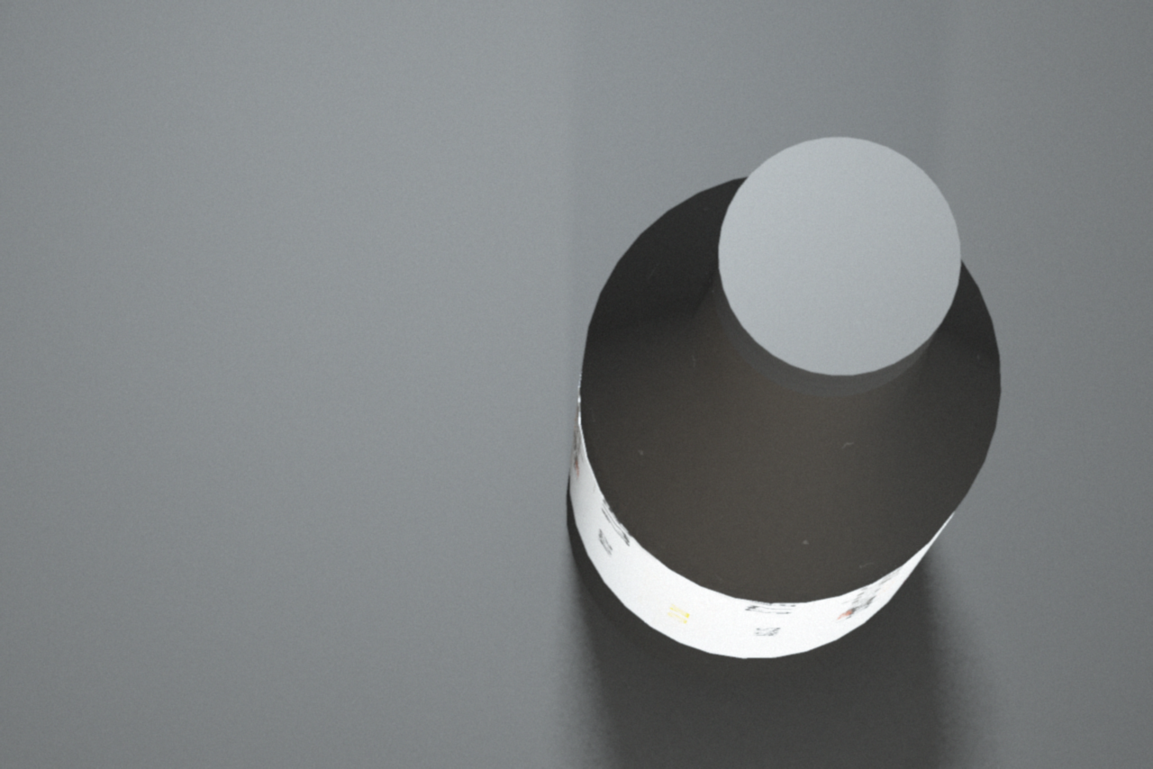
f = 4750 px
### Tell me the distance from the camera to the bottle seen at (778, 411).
Maybe 0.619m.

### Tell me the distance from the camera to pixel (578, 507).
Maybe 0.754m.

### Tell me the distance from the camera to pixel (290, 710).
Maybe 0.808m.

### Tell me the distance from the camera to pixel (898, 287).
Maybe 0.587m.

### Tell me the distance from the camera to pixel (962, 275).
Maybe 0.676m.

